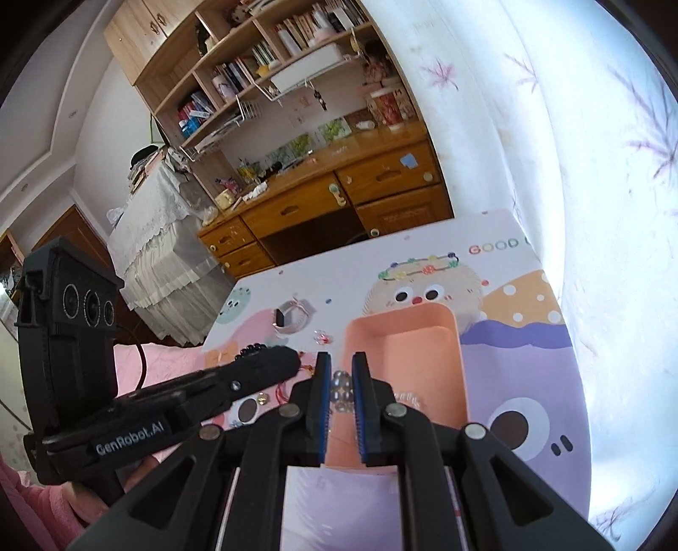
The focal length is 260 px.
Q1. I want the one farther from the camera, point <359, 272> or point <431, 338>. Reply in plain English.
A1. Point <359, 272>.

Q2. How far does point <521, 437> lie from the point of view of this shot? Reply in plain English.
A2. I'd say 17.0 centimeters.

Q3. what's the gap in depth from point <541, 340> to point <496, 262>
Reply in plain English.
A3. It's 10.2 centimeters farther away.

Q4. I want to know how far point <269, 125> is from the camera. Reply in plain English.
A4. 120.7 centimeters or so.

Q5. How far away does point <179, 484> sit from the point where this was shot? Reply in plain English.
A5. Point <179, 484> sits about 4.7 centimeters away.

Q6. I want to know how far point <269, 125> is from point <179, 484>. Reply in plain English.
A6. About 157.0 centimeters.

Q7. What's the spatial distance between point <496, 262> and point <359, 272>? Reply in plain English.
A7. Best guess: 23.1 centimeters.

